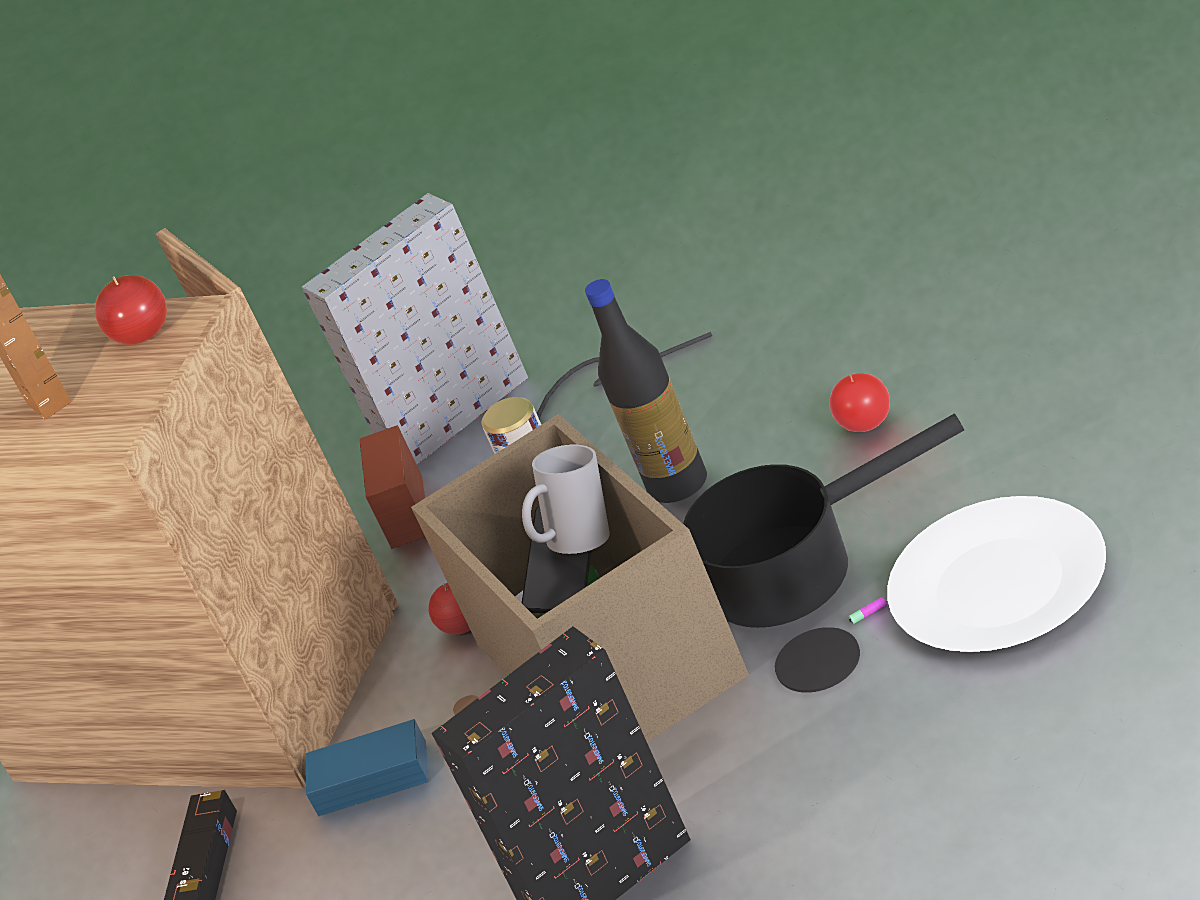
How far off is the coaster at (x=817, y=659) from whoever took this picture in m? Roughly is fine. 3.3 m
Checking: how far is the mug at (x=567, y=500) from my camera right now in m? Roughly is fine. 3.3 m
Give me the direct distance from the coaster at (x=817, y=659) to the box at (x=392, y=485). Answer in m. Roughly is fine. 0.6 m
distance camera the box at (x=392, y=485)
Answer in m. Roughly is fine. 3.6 m
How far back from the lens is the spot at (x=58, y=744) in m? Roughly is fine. 3.5 m
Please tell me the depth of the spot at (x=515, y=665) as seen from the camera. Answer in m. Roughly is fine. 3.3 m
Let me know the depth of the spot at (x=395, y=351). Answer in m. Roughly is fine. 3.7 m
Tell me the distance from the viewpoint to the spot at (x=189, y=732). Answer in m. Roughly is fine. 3.4 m
